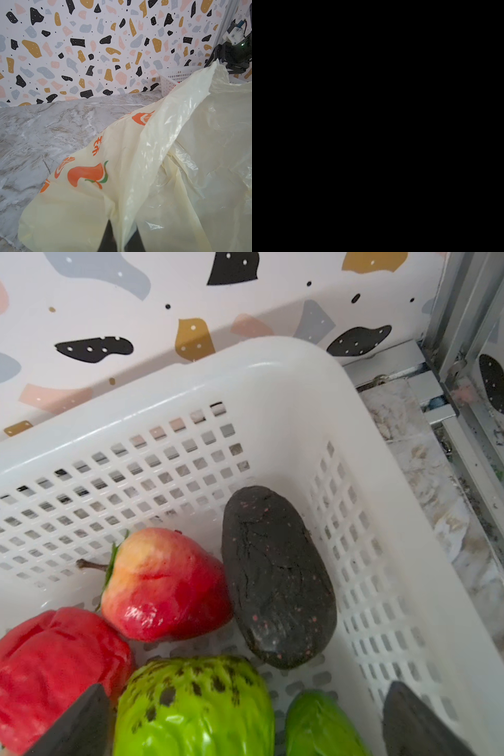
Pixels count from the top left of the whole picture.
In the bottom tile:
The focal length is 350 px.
Question: whats the distance gripper tips -> the dark fruit at (276, 579)
Answer: 7.5 centimetres.

Question: What is the two-direction offset between the gripper axis and the green fruit at (192, 732)?
Answer: Left 2.0 centimetres, then down 4.8 centimetres.

Question: Along the direction of approach, how far does the white basket at (242, 368) lie ahead of the tips?
Answer: 9.8 centimetres.

